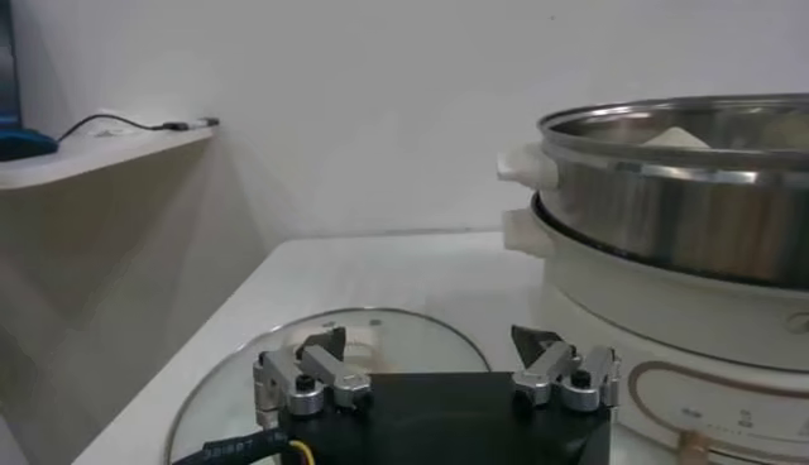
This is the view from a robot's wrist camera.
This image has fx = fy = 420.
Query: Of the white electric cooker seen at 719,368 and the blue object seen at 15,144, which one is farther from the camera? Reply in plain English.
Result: The blue object.
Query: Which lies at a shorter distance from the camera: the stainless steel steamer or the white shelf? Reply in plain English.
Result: The stainless steel steamer sits closer.
